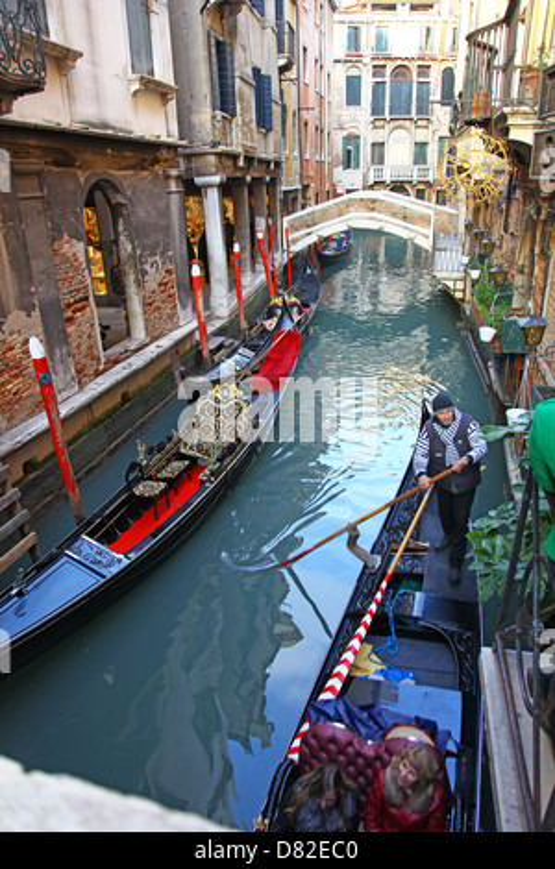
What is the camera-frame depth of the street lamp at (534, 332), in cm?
460.2
